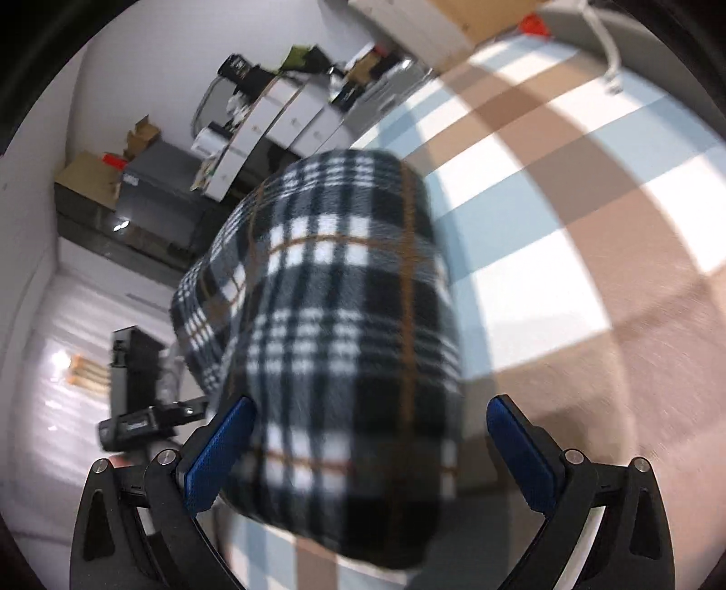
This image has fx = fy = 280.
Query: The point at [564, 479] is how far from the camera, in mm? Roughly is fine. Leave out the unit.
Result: 51
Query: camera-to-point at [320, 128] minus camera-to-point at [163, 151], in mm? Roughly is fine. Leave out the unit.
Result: -254
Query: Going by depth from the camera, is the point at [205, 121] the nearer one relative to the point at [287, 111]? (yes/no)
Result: no
